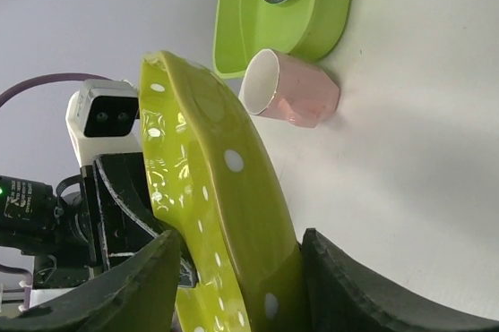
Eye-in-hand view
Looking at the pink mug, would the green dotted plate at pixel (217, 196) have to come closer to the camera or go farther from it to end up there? farther
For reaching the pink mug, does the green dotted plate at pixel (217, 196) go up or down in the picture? up
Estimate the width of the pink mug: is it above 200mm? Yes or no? no
